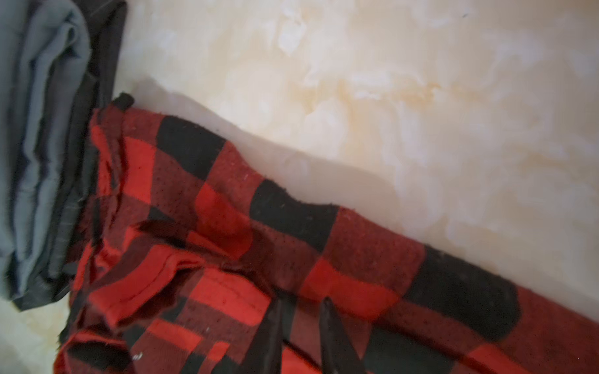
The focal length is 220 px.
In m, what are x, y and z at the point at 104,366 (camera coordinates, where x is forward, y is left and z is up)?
(0.150, 0.133, -0.114)

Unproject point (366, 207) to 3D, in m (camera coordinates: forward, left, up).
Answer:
(0.114, -0.035, -0.010)

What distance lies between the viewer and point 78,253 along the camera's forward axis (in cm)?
17.0

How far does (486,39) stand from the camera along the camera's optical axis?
95 mm

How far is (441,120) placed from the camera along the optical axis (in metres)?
0.10

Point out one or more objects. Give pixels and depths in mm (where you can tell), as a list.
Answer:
- dark pinstriped garment [100,55]: 150 mm
- checked cloth [292,225]

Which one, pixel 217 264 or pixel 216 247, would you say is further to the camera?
pixel 216 247

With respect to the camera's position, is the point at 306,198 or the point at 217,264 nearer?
the point at 217,264

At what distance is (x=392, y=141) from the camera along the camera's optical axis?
0.356 feet

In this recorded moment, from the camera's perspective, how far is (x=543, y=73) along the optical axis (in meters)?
0.09

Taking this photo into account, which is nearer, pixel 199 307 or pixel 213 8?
pixel 199 307

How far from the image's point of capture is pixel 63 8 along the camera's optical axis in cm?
11.6

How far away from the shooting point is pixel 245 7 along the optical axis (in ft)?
0.42

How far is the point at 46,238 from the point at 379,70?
0.813ft

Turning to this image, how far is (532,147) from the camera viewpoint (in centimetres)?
9.3

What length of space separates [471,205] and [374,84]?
0.07m

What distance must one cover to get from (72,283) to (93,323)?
1.34 inches

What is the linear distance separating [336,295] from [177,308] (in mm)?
76
